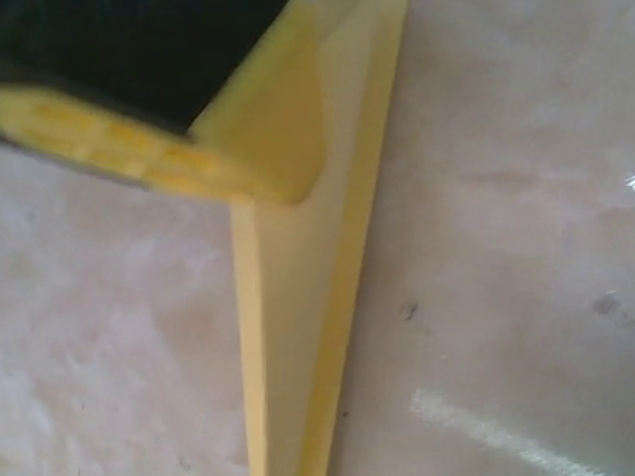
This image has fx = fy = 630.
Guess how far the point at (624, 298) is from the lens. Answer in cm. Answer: 15.4 cm
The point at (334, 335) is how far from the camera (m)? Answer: 0.180 m
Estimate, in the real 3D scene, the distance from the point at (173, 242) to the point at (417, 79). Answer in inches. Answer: 4.0 in
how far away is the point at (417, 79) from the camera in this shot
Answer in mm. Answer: 207 mm
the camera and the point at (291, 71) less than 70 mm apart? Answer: no
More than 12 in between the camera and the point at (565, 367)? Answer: no
